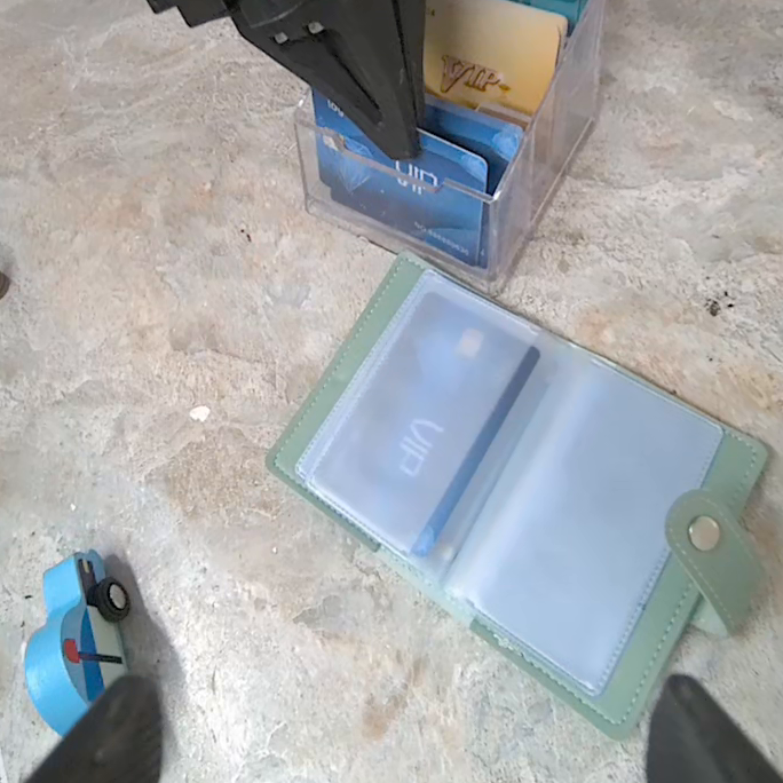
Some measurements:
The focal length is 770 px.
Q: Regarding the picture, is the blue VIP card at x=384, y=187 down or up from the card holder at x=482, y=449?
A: Up.
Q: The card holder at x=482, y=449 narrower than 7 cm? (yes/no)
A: No.
